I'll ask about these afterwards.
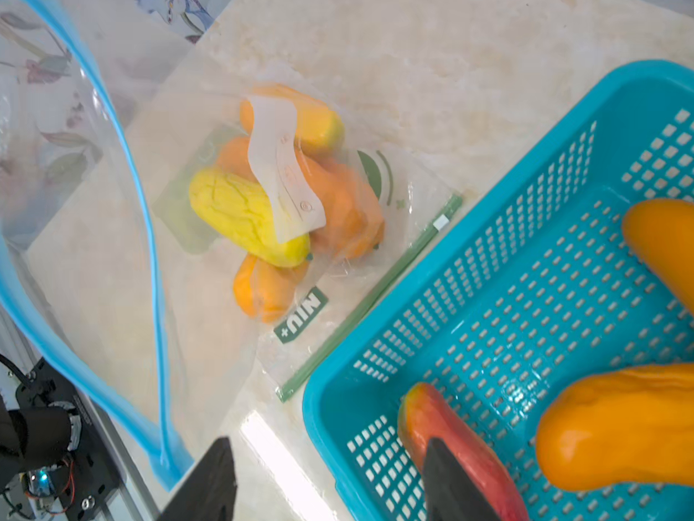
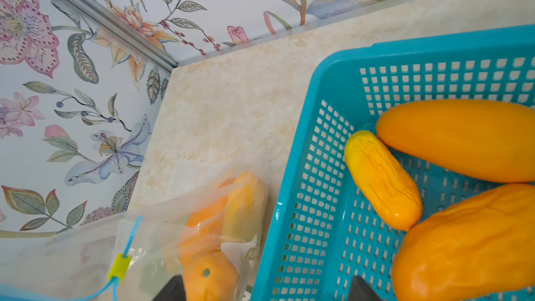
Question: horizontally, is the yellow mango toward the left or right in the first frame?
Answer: left

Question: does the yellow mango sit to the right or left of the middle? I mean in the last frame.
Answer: right

